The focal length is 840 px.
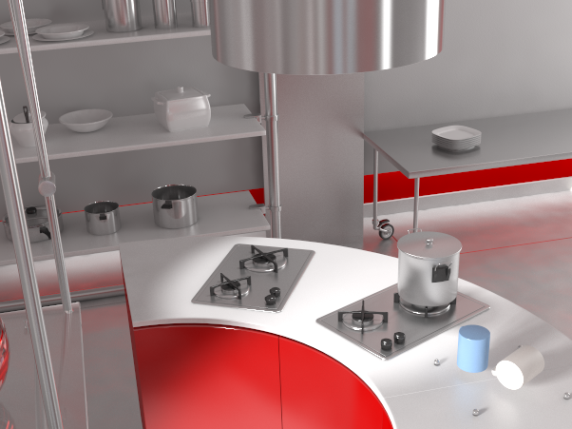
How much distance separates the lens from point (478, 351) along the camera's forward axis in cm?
218

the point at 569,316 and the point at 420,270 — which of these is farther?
the point at 569,316

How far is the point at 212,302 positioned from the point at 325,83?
2339mm

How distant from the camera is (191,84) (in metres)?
4.59

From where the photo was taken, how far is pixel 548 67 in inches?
201

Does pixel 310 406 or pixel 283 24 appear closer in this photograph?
pixel 283 24

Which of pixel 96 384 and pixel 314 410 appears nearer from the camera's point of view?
pixel 314 410

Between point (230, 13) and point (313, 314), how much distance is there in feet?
3.05

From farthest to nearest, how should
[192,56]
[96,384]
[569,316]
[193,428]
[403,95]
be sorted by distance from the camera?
[403,95]
[192,56]
[569,316]
[96,384]
[193,428]

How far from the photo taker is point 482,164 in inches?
171

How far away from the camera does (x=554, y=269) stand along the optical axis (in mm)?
4715

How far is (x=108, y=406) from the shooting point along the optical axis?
11.9ft

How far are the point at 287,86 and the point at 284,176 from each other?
52 centimetres

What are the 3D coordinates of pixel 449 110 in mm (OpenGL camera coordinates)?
(964, 607, -5041)

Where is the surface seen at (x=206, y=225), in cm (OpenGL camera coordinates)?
(-42, -6, -440)

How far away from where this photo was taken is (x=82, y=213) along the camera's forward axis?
182 inches

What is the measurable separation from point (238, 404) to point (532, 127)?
114 inches

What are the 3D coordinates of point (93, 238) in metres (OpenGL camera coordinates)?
(-0.99, -0.12, -4.30)

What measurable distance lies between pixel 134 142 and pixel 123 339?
978mm

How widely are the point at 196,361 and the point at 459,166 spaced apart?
2.17 m

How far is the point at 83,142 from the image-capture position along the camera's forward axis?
412cm

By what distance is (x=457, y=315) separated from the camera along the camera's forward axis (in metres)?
2.52

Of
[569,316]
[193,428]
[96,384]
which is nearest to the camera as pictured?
[193,428]
